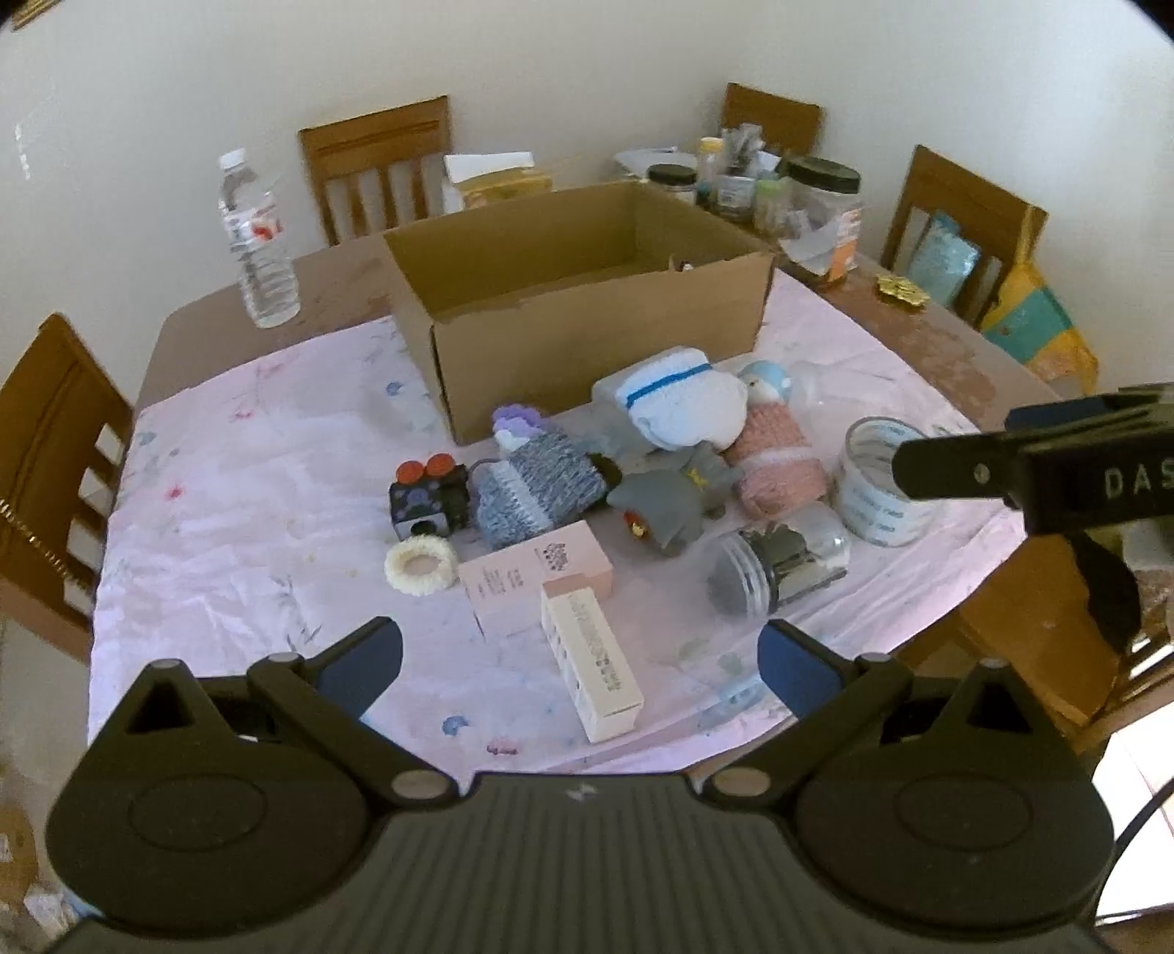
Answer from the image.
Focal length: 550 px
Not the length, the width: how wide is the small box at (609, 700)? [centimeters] Around 3 cm across.
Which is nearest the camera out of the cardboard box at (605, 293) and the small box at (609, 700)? The small box.
